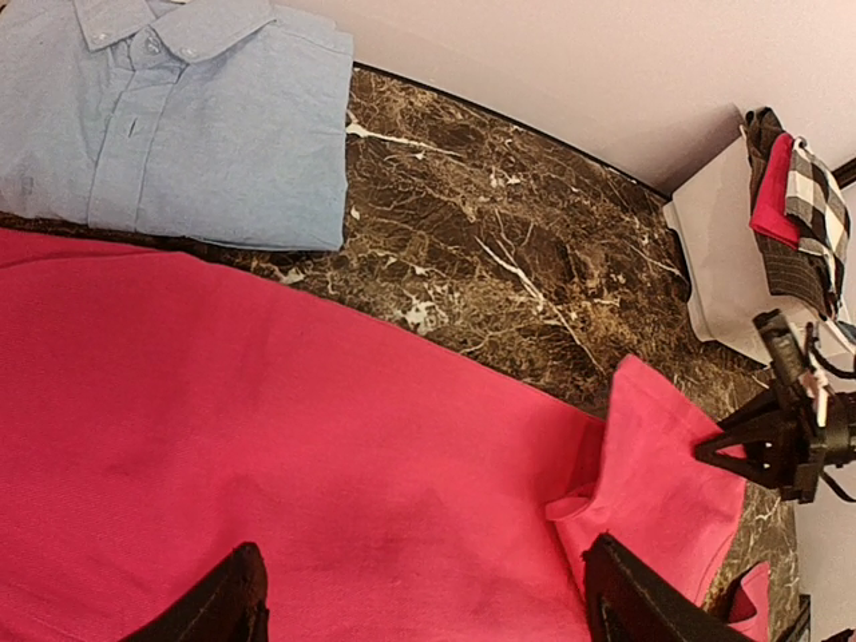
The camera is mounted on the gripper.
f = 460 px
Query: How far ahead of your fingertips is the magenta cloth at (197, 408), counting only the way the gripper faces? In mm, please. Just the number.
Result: 112
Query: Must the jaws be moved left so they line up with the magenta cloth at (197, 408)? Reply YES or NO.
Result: YES
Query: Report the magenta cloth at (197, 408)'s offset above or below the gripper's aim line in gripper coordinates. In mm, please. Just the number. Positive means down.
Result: 38
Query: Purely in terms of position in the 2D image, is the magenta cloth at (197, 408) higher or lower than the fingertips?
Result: higher
